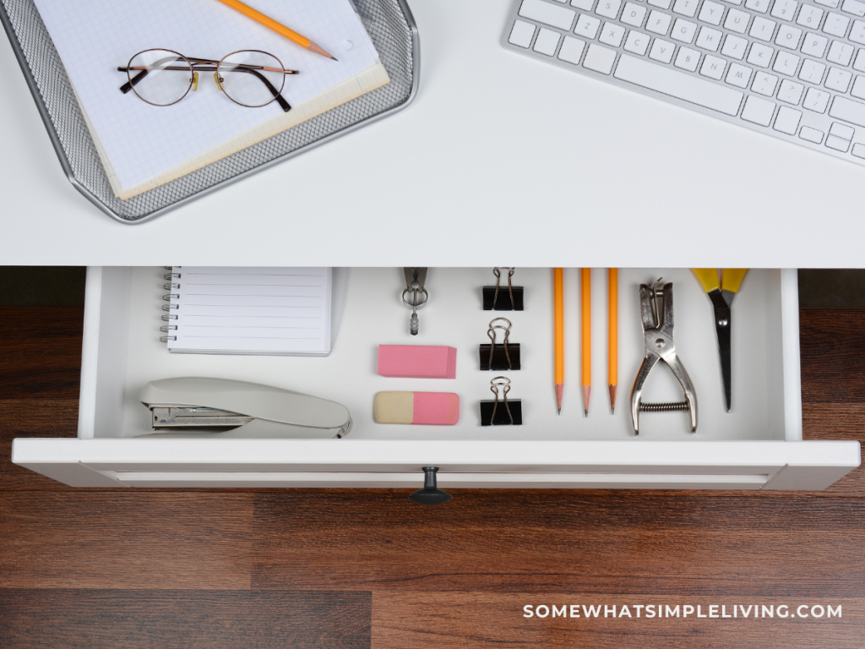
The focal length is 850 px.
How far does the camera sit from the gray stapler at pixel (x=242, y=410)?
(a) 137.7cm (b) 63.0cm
b
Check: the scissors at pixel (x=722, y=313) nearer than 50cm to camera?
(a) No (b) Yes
a
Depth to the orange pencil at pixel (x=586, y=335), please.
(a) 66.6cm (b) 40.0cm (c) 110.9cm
a
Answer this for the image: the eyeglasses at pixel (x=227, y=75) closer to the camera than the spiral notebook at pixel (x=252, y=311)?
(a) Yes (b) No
a
